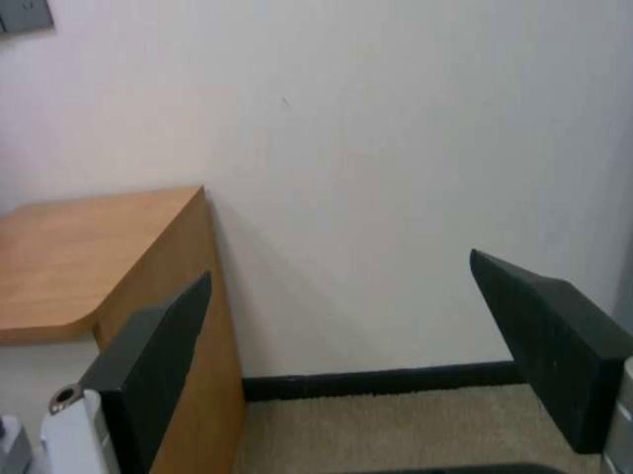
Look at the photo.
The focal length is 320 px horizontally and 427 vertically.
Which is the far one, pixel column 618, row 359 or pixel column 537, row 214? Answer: Pixel column 537, row 214
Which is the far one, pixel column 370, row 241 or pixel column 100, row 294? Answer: Pixel column 370, row 241
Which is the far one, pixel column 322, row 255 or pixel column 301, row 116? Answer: Pixel column 322, row 255
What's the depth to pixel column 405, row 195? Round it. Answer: Approximately 64 cm
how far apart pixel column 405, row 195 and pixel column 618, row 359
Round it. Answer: Approximately 59 cm
